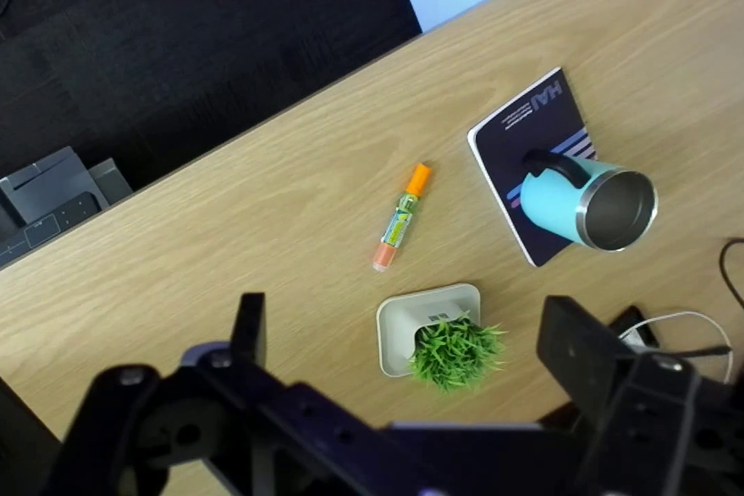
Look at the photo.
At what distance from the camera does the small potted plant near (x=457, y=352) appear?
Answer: 58.2 cm
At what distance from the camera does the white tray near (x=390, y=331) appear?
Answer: 64.8 cm
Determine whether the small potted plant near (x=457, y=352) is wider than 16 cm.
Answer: no
